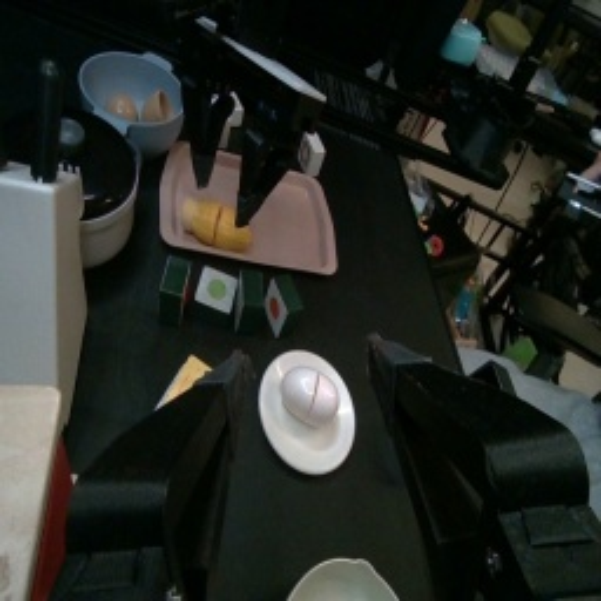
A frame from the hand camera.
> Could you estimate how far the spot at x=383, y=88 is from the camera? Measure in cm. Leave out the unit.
72.6
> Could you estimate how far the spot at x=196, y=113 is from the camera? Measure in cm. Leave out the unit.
33.1
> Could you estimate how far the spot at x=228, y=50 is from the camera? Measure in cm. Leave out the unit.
29.8
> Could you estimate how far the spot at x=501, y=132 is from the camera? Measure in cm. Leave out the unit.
72.6
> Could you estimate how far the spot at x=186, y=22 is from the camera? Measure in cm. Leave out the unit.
29.7
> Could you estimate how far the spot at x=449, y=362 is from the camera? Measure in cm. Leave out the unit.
52.7
